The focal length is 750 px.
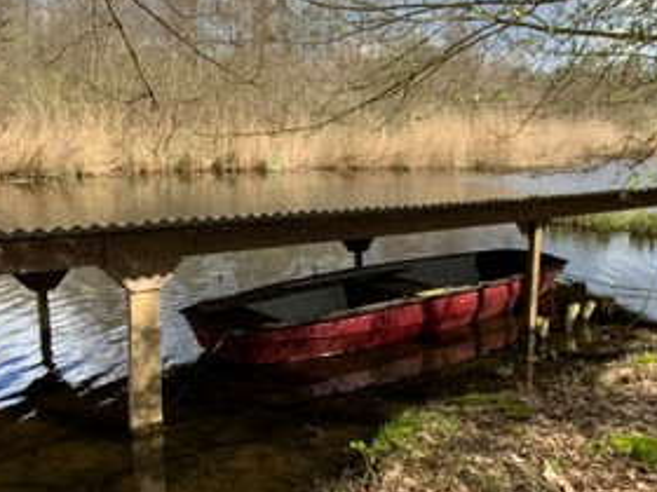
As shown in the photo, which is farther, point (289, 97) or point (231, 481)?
point (289, 97)

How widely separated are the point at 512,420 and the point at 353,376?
127 inches

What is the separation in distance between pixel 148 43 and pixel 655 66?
24.4 meters

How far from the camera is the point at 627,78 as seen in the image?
634cm

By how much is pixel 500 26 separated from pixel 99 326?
8038mm

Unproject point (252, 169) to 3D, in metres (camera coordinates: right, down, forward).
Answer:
(-2.77, -2.94, 29.75)

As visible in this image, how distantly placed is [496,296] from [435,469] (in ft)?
20.7

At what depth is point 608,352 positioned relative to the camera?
9.91 metres

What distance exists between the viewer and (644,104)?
6867mm

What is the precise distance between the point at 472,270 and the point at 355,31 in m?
8.20

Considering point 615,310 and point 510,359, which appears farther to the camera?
point 615,310

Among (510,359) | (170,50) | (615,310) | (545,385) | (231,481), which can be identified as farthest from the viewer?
(170,50)

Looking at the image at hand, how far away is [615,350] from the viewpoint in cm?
997

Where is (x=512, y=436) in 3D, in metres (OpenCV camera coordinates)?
(1.51, 1.54, 5.86)

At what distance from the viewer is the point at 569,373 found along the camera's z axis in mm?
8648

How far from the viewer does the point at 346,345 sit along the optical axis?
9.68 m

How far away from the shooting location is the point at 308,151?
97.3 ft

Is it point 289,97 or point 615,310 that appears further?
point 289,97

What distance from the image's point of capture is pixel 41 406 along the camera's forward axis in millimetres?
8335

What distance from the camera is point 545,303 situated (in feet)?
41.3

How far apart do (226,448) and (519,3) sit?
477cm

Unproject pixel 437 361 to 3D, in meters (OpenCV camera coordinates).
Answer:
(1.51, 1.56, 9.90)

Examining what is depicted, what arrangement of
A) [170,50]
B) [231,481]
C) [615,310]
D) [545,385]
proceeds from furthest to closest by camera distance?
1. [170,50]
2. [615,310]
3. [545,385]
4. [231,481]
